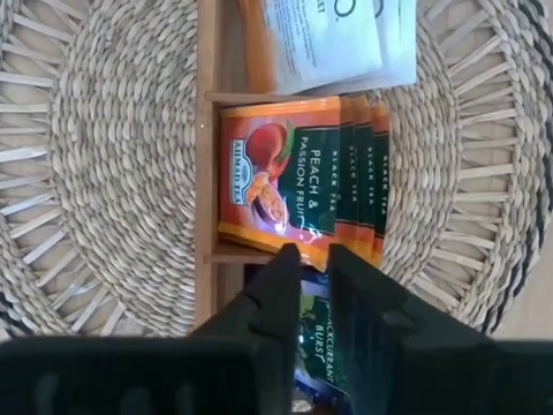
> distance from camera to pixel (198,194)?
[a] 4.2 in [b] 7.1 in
b
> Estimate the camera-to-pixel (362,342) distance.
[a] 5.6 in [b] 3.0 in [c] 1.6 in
b
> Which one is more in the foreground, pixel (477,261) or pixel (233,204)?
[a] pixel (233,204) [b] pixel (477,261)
a
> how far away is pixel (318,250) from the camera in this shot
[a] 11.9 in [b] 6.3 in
b
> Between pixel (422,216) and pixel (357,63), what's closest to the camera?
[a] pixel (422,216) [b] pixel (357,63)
b
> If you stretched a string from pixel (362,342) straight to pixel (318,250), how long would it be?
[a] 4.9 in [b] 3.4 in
b
